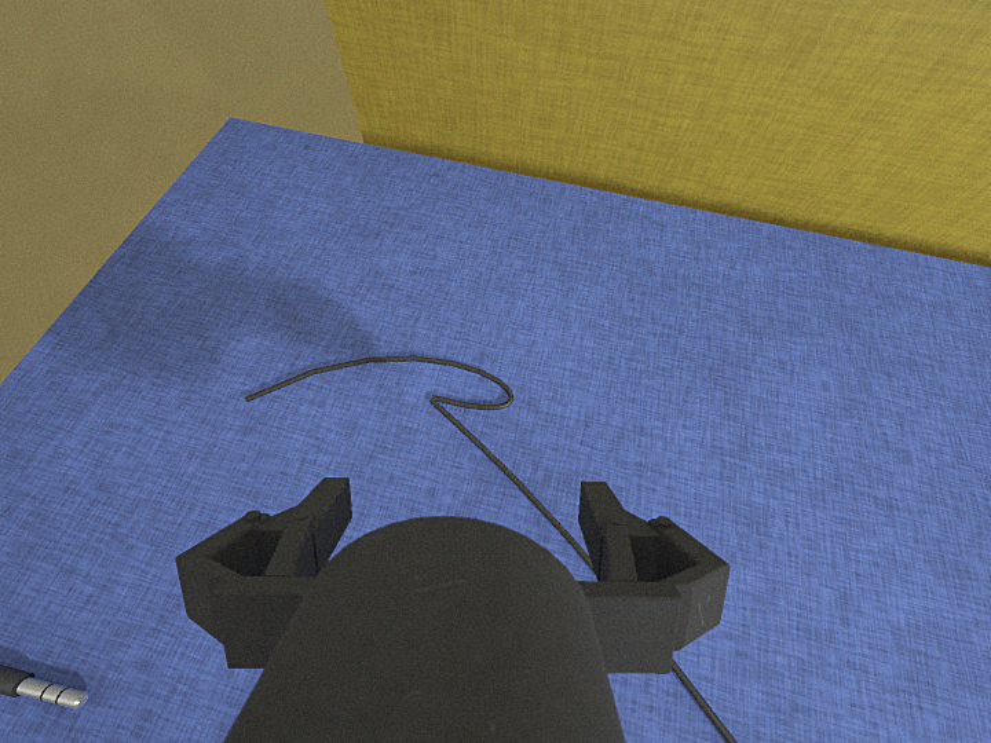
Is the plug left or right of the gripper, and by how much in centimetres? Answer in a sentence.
It comes to 19.4 centimeters left.
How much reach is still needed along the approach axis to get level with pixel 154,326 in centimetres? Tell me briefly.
13.8 centimeters from the fingertips.
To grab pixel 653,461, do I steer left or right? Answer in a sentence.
I'd say right.
